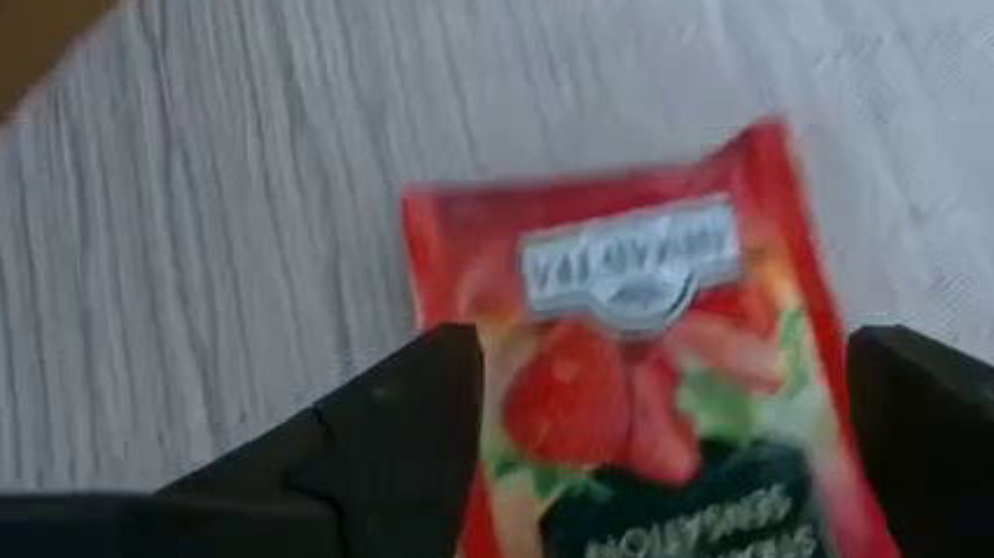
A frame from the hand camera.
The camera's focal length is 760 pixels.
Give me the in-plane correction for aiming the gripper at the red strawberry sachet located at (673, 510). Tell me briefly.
Translate 0.001 meters to the right and 0.024 meters down.
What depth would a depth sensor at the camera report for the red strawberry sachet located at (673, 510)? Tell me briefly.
0.110 meters.
